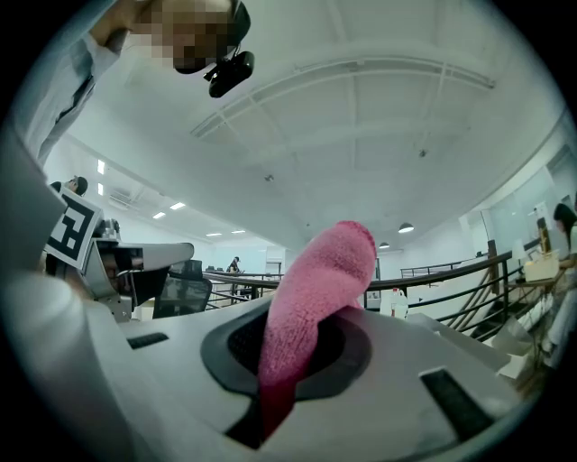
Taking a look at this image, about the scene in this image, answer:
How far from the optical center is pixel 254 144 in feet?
8.105

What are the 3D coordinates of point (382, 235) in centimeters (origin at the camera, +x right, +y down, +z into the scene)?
(467.1, 32.2, 608.9)

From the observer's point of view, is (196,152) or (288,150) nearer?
(196,152)

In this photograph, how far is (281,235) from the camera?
5.140 metres

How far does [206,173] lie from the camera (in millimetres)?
2387

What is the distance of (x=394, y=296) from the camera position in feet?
2.272

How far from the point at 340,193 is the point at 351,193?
0.353 meters

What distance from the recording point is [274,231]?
15.493 feet

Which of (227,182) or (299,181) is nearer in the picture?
(227,182)

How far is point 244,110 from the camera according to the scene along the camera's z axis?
5.427ft

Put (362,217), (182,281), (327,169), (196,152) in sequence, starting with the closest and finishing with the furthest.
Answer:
(182,281) < (196,152) < (327,169) < (362,217)

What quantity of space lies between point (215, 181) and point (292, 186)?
2.080m

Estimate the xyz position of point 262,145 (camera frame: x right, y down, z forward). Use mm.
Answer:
(-557, -1699, 2508)

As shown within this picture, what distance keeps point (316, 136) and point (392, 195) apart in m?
3.331

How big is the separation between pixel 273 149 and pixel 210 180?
1.462m

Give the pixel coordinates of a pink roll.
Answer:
(315, 297)

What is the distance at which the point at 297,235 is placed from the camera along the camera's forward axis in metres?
6.239

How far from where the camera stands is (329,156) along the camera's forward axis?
2.796 metres
